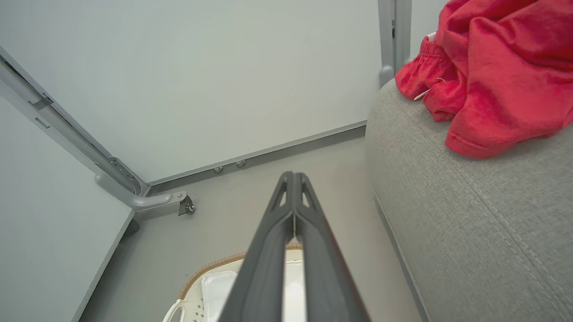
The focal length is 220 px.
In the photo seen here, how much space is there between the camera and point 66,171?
62.4 cm

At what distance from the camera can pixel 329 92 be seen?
66.2 centimetres

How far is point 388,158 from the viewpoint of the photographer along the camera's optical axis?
0.345 meters

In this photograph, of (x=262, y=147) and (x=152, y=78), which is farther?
(x=262, y=147)

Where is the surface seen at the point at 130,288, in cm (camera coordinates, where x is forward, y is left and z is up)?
(68.1, 49.1, -34.5)

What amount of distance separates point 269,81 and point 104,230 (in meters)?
0.688

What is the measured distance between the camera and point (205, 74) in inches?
24.92

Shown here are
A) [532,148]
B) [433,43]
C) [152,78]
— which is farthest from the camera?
[152,78]

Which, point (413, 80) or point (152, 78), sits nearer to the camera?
point (413, 80)

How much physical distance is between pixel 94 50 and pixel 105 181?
0.394 meters

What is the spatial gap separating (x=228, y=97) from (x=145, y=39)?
253 millimetres

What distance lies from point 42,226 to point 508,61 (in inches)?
36.39

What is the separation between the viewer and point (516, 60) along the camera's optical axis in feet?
0.610

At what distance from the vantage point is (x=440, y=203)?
23.4 cm

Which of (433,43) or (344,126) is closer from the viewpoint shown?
(433,43)

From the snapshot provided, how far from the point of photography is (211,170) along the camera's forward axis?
39.74 inches

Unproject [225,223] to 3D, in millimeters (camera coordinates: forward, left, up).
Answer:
(744, 206, -152)

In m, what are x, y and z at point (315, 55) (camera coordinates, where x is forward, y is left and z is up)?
(0.598, -0.077, 0.335)

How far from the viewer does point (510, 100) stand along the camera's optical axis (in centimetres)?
18.0

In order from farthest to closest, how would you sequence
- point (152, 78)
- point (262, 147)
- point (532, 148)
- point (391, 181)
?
point (262, 147) → point (152, 78) → point (391, 181) → point (532, 148)

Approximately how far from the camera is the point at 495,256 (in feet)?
0.589

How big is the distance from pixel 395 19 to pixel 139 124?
0.816 meters

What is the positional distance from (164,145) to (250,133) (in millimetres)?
320
